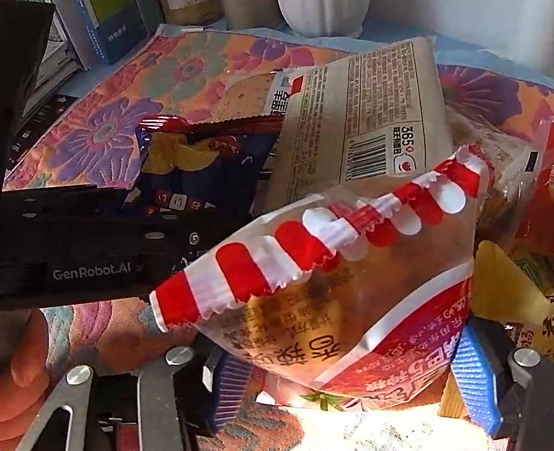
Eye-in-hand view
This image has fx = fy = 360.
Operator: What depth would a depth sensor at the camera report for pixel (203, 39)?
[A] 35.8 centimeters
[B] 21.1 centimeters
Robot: [A]
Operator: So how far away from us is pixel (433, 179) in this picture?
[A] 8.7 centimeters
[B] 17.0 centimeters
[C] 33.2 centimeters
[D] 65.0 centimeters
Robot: [A]
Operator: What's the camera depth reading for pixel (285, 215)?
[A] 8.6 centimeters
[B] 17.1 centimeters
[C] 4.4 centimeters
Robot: [A]
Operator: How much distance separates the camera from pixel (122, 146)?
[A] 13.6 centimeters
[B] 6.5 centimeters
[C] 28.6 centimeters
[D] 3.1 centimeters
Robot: [C]
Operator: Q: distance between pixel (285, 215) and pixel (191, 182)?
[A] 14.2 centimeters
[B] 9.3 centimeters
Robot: [B]
